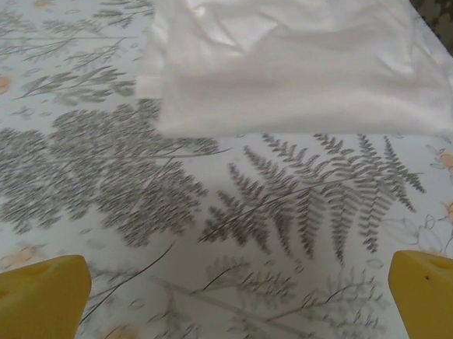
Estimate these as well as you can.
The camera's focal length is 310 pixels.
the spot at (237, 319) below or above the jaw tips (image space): below
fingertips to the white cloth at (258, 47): 1.6 centimeters right, 4.6 centimeters up, 17.2 centimeters forward
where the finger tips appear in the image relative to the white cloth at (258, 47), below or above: below
